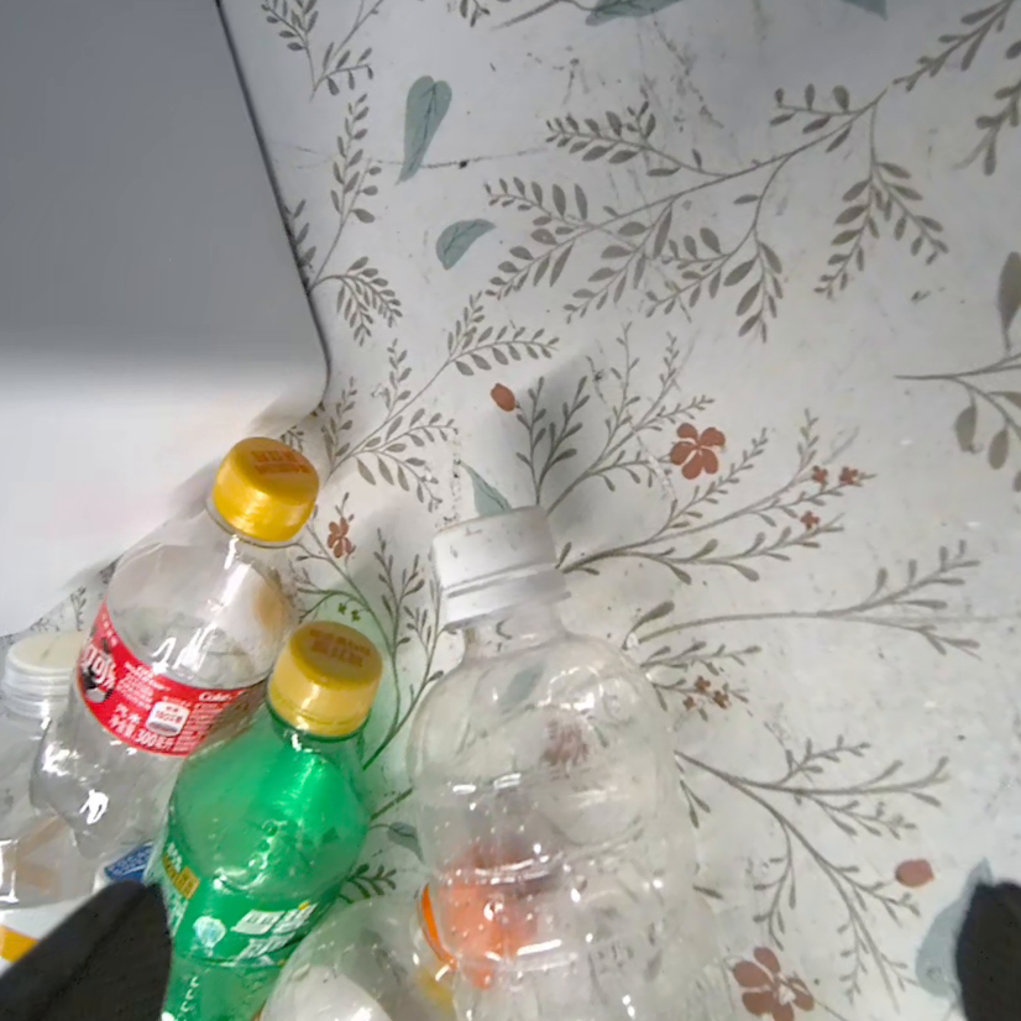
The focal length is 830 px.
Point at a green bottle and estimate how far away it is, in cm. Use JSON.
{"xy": [266, 830], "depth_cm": 24.2}
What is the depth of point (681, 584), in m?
0.218
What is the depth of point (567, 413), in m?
0.235
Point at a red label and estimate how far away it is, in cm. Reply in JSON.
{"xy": [151, 711], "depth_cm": 26.3}
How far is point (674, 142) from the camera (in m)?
0.214
